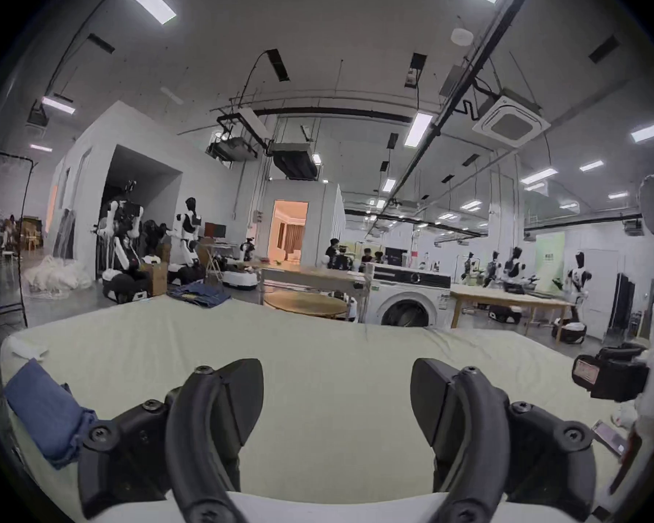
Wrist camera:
how far is point column 244, row 211 from point column 468, row 139 in real life
Answer: Around 7.49 m
Can you measure point column 294, row 258 to point column 213, row 151?
Answer: Around 4.27 m
Along the viewing direction, how far away is point column 213, row 151?
Answer: Around 4.86 m
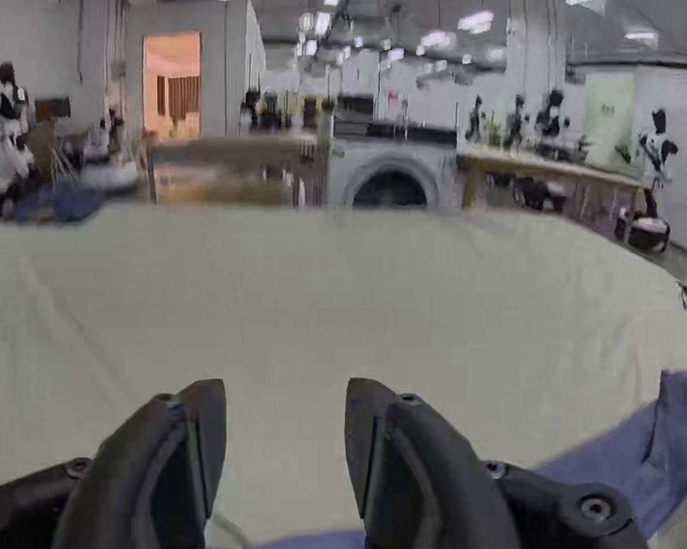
how far is point column 197, row 311 from point column 338, row 360 in real life
Answer: Around 0.21 m
Can you measure point column 267, row 531 to point column 102, row 27?
Answer: Around 6.58 m
Along the viewing direction, how far away is point column 84, row 179?
Answer: Around 2.81 m
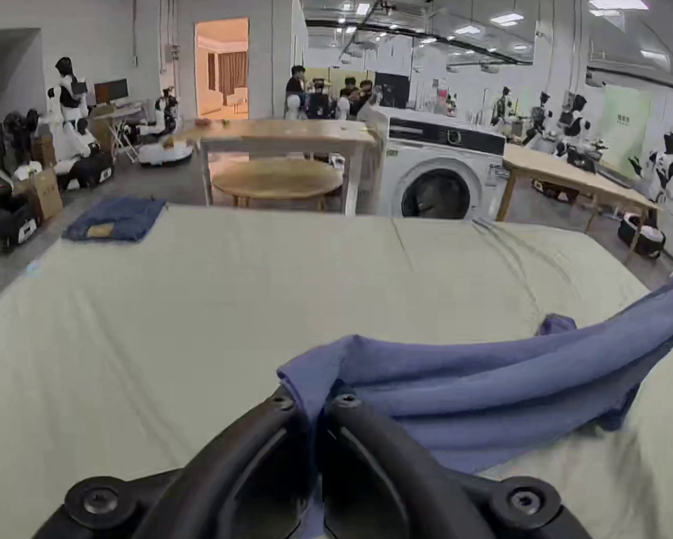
how far is point column 234, row 311 from point column 151, row 19 in real life
Answer: Around 6.15 m
Can you measure point column 128, row 125 to point column 135, row 232?
Answer: Around 3.51 m
Along the viewing direction, how far away is point column 526, row 210?
Answer: Around 2.89 m
